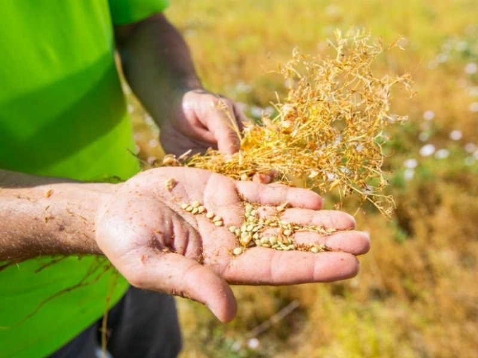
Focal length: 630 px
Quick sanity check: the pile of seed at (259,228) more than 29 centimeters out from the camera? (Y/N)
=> Y
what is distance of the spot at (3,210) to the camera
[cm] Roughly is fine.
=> 41 centimeters
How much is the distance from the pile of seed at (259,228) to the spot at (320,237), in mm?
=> 43 millimeters
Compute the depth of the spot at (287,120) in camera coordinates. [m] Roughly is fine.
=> 0.47 meters
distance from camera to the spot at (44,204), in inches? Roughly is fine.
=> 16 inches
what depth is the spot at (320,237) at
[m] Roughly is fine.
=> 0.42 meters
